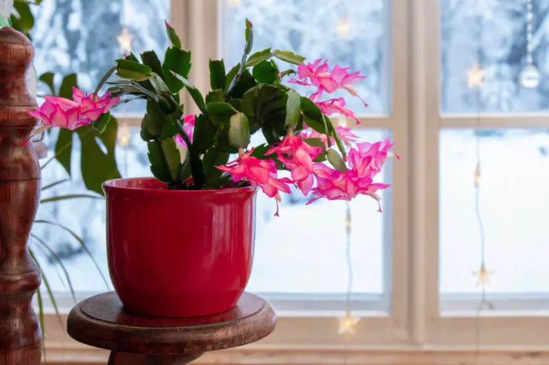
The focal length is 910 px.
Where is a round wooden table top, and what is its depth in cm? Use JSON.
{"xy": [167, 331], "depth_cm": 91.3}
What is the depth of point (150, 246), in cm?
94.8
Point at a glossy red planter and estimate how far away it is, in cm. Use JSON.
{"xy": [178, 247], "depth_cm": 94.6}
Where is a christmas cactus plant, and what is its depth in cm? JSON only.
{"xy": [236, 122], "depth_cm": 90.2}
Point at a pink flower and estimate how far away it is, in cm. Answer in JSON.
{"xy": [353, 174], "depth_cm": 88.9}
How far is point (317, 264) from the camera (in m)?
1.81
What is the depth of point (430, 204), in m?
1.75
